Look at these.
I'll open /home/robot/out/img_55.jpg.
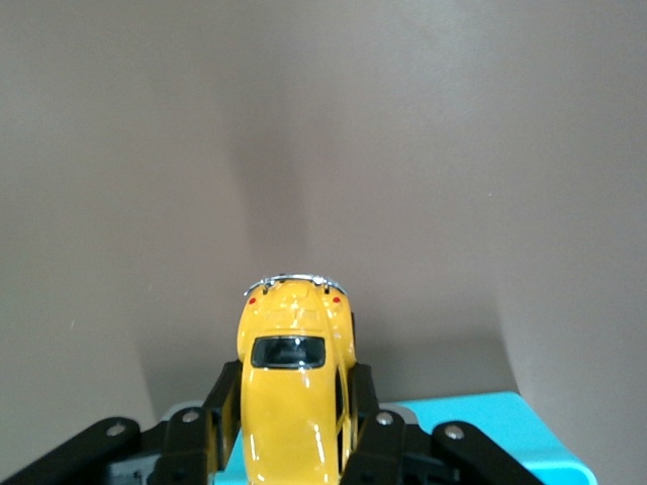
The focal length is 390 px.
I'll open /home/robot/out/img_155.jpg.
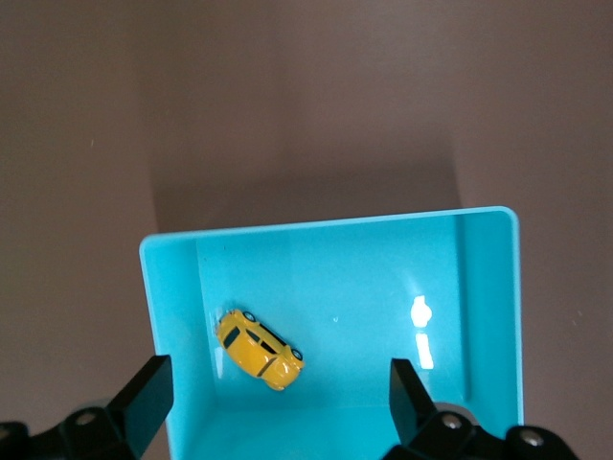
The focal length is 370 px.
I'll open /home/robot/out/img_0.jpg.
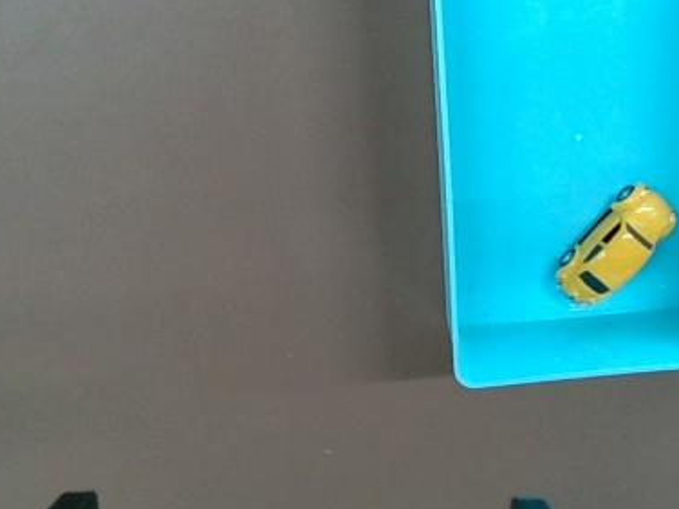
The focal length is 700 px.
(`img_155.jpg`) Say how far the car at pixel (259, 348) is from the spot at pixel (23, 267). 308 millimetres.
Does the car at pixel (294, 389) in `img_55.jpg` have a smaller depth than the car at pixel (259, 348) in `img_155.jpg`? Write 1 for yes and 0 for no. 1
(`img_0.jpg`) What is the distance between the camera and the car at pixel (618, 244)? 535 millimetres.
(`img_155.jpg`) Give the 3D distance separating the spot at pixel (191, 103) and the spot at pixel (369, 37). 203 millimetres.
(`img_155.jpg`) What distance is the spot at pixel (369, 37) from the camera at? 383 millimetres.
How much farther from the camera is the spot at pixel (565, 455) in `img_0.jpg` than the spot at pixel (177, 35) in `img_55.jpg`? 292 millimetres.
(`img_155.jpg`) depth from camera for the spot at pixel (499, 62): 377 millimetres.
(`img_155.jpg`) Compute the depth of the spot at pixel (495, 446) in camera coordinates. 101 millimetres.
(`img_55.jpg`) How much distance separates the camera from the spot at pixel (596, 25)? 285 millimetres.
